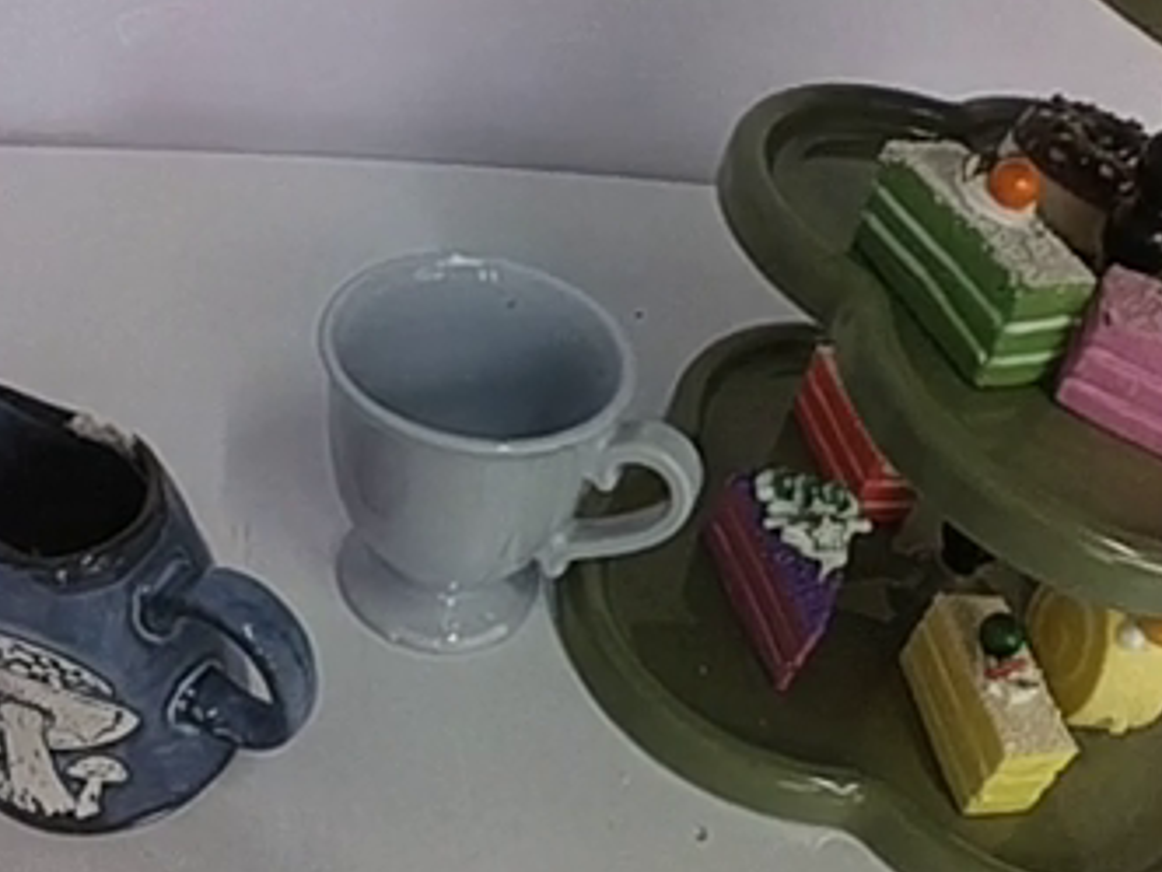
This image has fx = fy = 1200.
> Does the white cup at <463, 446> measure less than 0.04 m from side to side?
no
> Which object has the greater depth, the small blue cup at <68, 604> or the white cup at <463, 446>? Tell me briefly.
the white cup
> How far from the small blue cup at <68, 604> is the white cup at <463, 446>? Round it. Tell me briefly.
I'd say 0.10 m.
